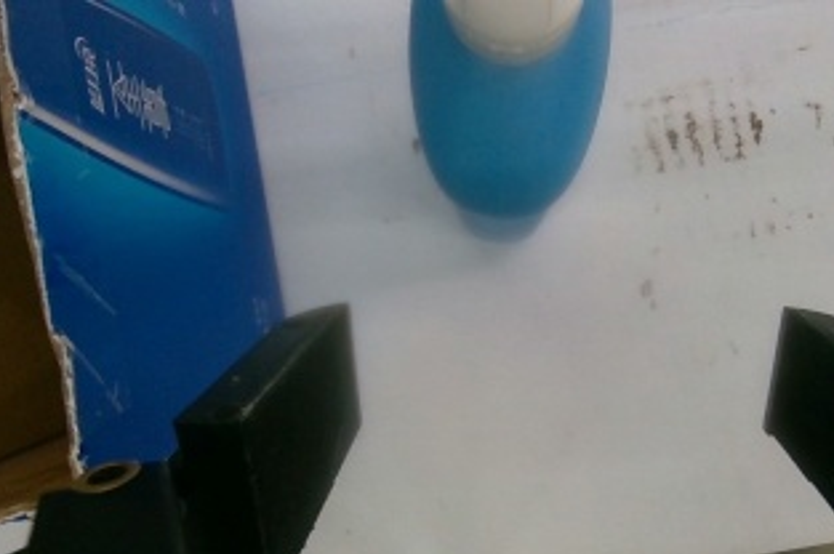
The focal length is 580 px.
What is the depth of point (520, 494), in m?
0.324
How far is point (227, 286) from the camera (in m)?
0.250
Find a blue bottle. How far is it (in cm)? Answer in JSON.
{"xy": [504, 99], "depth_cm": 13.7}
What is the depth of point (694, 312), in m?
0.316
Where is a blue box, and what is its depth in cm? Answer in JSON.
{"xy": [134, 134], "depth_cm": 19.5}
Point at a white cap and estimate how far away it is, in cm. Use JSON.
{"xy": [512, 30], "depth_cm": 12.2}
